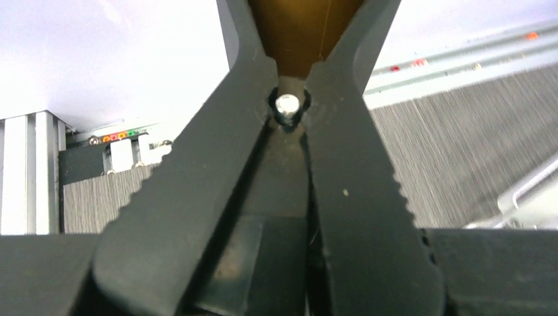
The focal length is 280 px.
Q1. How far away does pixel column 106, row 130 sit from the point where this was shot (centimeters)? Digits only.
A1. 33.5

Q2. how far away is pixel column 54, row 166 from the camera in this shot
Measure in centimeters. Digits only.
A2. 28.1

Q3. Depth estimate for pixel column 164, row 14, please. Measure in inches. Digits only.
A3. 8.7

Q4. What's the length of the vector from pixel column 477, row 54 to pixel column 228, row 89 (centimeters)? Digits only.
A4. 39.8

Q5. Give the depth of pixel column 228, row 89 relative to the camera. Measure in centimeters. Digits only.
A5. 5.7

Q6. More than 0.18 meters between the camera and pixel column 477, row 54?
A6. yes

